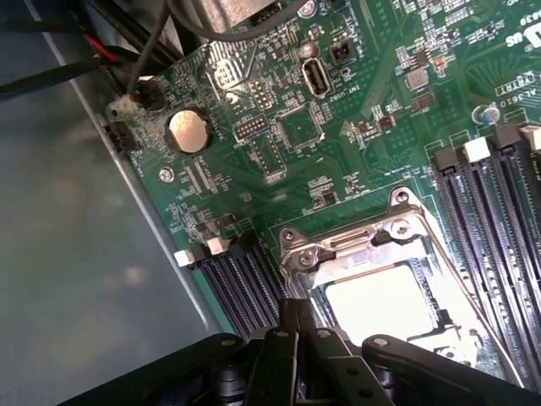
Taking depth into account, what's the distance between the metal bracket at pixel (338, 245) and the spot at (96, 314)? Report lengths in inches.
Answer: 4.2
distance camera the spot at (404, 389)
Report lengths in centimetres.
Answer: 9.2
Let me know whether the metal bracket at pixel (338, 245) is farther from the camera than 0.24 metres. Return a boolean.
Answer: False
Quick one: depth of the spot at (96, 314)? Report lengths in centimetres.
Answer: 13.1
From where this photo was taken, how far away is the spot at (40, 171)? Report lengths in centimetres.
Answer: 12.9
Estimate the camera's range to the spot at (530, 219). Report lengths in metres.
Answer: 0.134
